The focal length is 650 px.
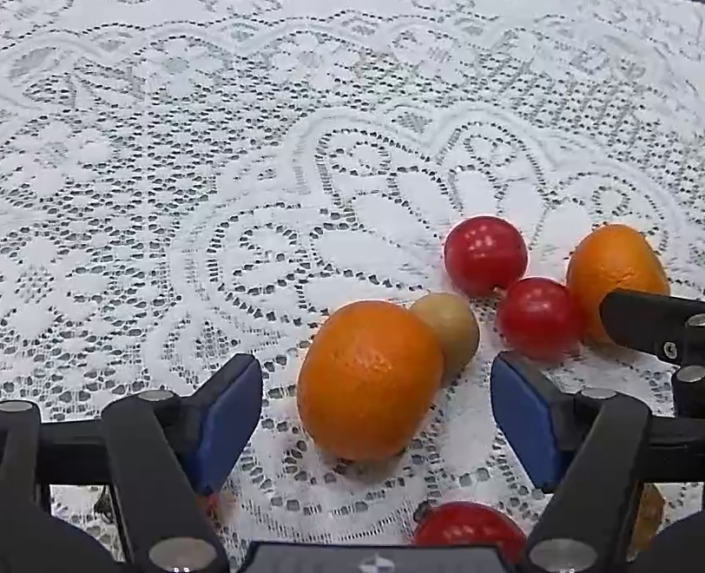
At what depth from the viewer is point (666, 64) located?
403 millimetres

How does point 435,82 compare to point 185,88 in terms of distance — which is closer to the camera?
point 185,88

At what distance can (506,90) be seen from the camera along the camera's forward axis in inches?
13.61

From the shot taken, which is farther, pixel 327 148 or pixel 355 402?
pixel 327 148

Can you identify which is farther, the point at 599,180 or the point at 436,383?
the point at 599,180

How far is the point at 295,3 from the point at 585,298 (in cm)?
27.2

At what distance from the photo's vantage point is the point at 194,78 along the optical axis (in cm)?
31.4

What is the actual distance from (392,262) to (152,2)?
24.5 centimetres

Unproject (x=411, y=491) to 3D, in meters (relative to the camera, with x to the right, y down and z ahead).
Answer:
(0.018, 0.063, 0.191)

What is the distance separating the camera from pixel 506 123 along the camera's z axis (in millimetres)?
323

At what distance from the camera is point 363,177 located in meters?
0.280

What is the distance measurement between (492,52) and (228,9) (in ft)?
0.541

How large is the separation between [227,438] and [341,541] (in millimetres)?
82

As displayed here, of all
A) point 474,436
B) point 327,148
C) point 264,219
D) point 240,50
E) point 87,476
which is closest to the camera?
point 87,476

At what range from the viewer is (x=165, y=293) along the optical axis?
0.743 feet

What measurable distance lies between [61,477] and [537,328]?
0.545ft

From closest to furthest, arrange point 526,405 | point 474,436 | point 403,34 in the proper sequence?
point 526,405 → point 474,436 → point 403,34

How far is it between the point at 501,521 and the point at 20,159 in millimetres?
241

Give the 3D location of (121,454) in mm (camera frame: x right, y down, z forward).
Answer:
(-32, 24, 86)

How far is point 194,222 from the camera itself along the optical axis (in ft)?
0.822

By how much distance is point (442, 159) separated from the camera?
29.6 centimetres

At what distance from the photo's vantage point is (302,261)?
0.246 meters

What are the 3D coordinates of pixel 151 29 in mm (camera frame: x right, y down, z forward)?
(-118, -146, 342)
